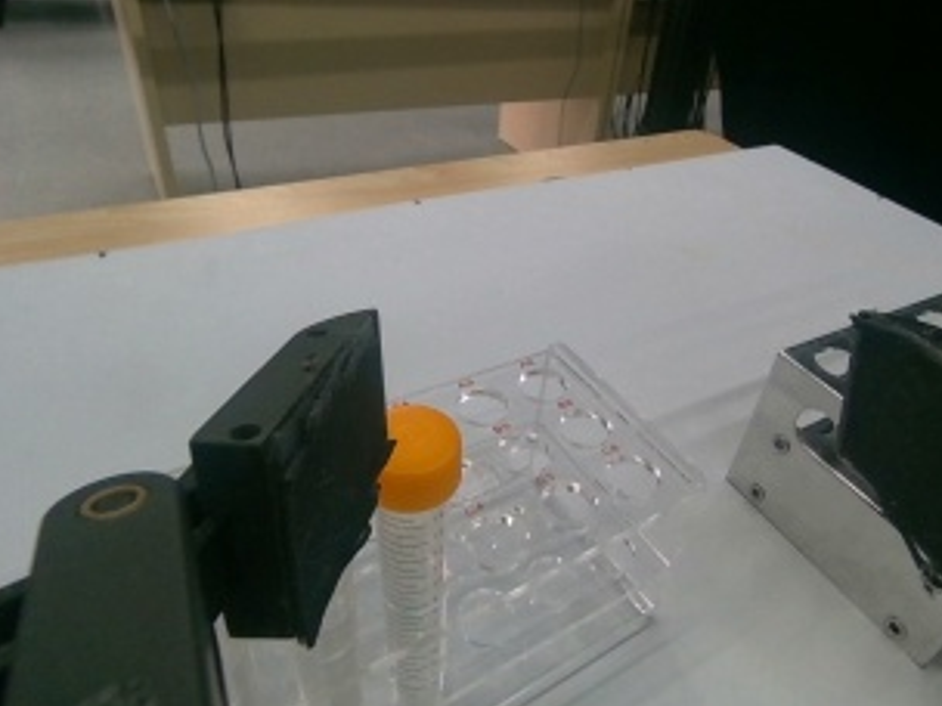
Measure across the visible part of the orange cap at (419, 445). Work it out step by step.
Actual size ~ 2.1 cm
Edges: (419, 407), (419, 509)
Size in the image = 509 - 407 = 102 px
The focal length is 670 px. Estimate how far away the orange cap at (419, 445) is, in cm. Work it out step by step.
Depth = focal length * actual size / size in the image = 670 * 2.1 / 102 = 13.8 cm
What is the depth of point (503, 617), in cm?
17.8
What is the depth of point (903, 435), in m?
0.091
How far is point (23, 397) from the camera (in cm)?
29.1
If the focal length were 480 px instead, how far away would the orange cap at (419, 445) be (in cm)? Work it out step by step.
Depth = focal length * actual size / size in the image = 480 * 2.1 / 102 = 9.9 cm
